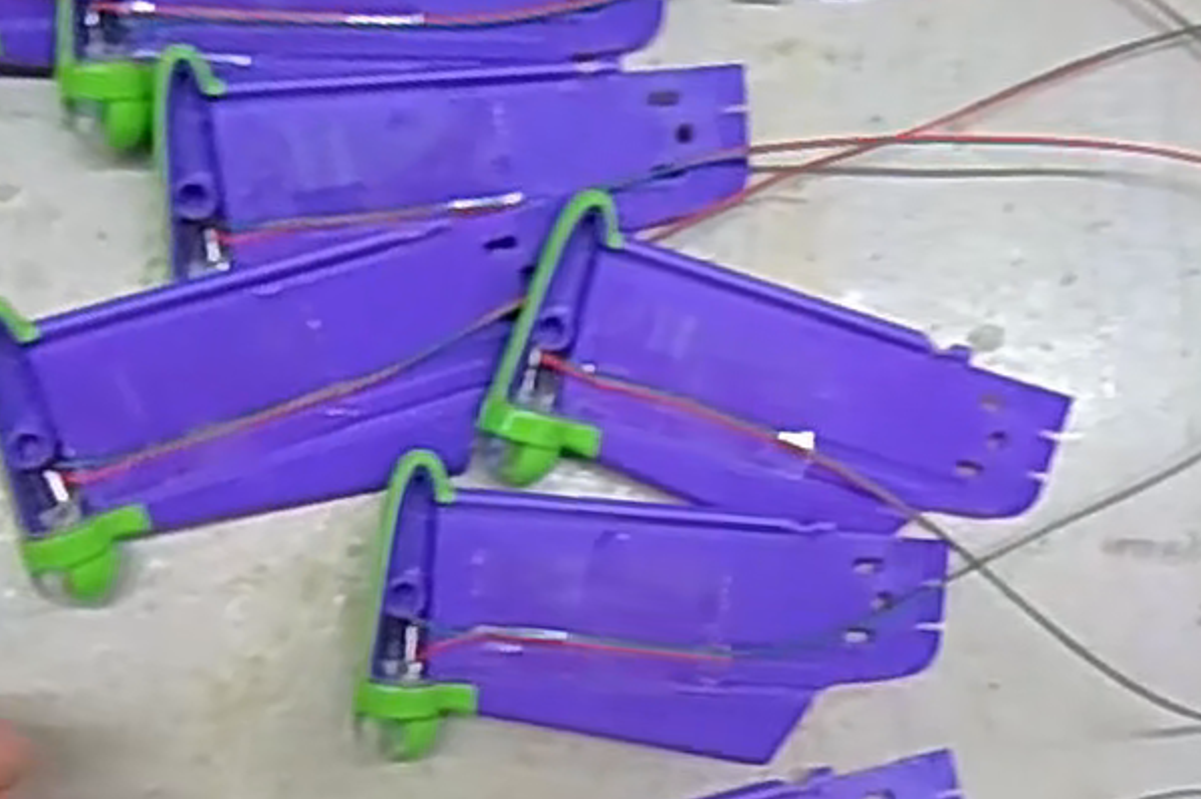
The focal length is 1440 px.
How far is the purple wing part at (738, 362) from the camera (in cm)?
22.6
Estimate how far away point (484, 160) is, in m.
0.215
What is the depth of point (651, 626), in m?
0.218
